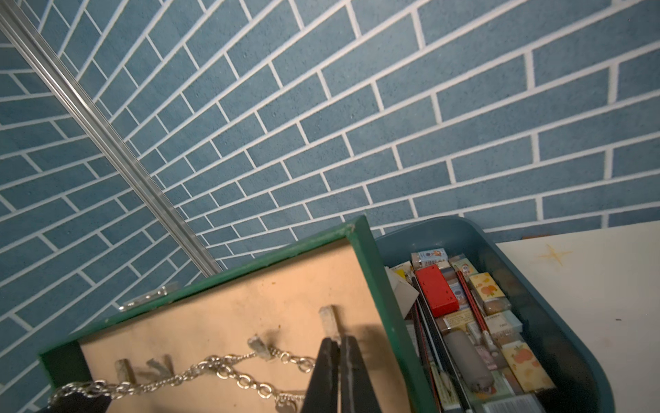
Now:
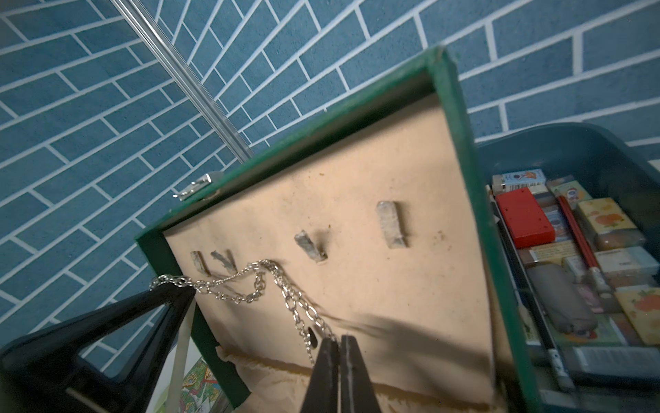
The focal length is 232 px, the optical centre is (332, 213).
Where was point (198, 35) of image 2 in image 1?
[142, 119]
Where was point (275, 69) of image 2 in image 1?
[222, 156]
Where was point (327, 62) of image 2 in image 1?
[272, 156]
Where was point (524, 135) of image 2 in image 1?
[426, 223]
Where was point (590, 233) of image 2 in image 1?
[480, 301]
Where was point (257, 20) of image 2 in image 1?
[207, 117]
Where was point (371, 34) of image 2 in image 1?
[310, 141]
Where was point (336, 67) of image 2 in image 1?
[280, 161]
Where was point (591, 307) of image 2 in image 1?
[488, 365]
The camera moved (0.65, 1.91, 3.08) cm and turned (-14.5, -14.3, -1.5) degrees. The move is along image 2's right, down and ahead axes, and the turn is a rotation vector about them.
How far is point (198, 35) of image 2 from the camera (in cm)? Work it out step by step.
In image 1: (142, 119)
Lens distortion: small, but non-square pixels can throw off triangulation
Estimated depth ≈ 45.5 cm
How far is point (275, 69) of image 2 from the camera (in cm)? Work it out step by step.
In image 1: (222, 156)
Lens distortion: small, but non-square pixels can throw off triangulation
Estimated depth ≈ 41.3 cm
